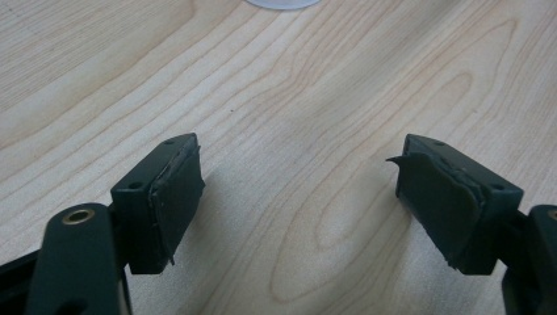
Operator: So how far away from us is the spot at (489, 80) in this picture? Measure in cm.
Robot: Roughly 12.6 cm.
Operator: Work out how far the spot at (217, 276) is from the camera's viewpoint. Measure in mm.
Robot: Estimated at 92 mm.
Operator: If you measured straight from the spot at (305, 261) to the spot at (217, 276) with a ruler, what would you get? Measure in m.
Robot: I get 0.029 m.
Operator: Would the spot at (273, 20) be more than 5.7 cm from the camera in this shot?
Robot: Yes.
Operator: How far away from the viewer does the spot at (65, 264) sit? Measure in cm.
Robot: Roughly 4.9 cm from the viewpoint.
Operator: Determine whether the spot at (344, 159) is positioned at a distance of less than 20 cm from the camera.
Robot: Yes.
